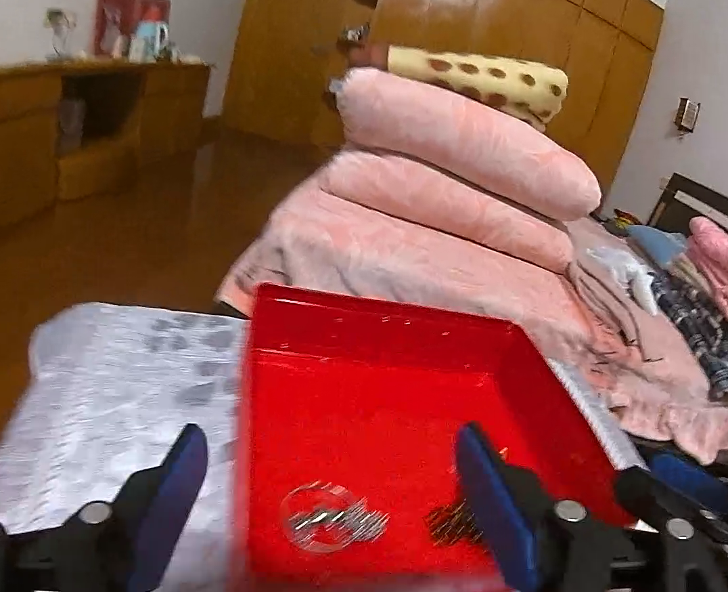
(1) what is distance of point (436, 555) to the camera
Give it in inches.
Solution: 8.7
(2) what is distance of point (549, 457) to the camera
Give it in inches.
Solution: 12.0
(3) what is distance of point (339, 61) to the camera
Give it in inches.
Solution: 126.5
